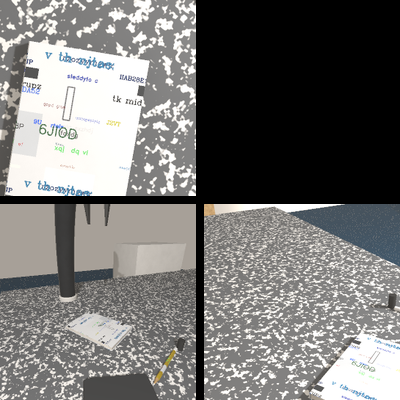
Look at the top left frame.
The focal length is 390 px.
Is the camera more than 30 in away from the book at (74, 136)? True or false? false
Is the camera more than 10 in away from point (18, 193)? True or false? true
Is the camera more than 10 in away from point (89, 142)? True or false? true
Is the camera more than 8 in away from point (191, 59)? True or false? true
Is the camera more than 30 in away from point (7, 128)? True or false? false
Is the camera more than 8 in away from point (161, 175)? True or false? true
